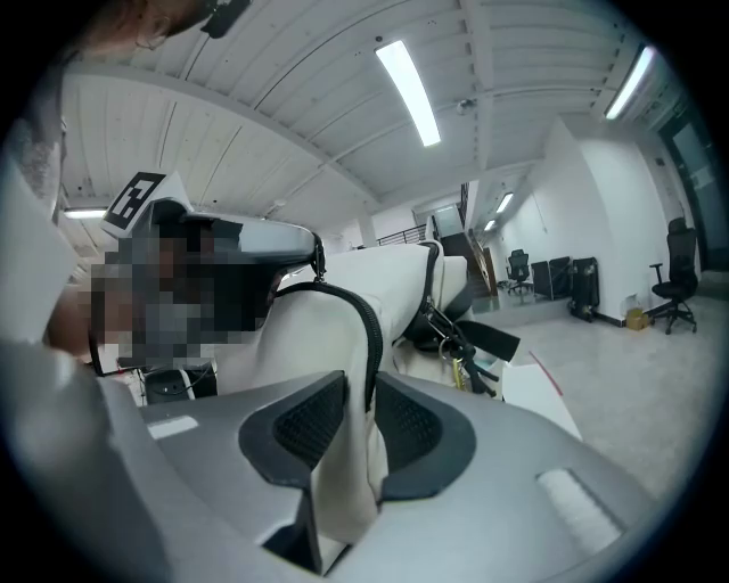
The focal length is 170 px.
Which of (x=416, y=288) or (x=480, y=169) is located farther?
(x=480, y=169)

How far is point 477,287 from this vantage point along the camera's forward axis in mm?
4295

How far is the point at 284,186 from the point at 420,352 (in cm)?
294.8

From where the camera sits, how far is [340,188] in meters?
2.654

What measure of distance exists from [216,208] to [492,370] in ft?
11.831

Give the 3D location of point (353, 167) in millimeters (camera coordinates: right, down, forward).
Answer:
(-144, -1808, 2219)

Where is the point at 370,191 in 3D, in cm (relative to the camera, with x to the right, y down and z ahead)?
(13.2, -175.3, 281.2)

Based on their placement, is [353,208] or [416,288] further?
[353,208]

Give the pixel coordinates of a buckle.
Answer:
[456, 336]

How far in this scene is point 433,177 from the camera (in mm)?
2590

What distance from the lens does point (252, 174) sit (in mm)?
1805

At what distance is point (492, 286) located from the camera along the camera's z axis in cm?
371.8

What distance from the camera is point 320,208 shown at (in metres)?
3.205

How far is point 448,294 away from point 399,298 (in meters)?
0.056

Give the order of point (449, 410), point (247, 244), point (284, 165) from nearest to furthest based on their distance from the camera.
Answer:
point (449, 410)
point (247, 244)
point (284, 165)

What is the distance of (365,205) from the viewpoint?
10.816 ft

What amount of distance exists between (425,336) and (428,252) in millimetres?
87

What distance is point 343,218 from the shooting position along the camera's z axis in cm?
363.8
